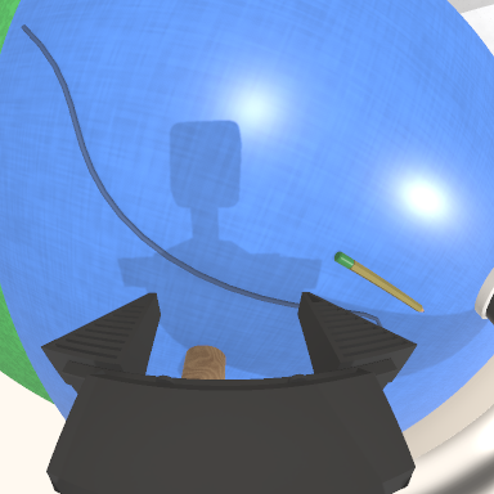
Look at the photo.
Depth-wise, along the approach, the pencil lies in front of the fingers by 0.044 m.
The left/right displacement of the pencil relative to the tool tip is 0.111 m to the right.
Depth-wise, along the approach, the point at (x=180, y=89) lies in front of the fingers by 0.050 m.
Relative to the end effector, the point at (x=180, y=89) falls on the left.
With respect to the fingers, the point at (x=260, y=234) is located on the right.
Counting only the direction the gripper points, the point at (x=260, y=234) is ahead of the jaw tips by 0.052 m.
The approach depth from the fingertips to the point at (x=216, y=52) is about 0.049 m.
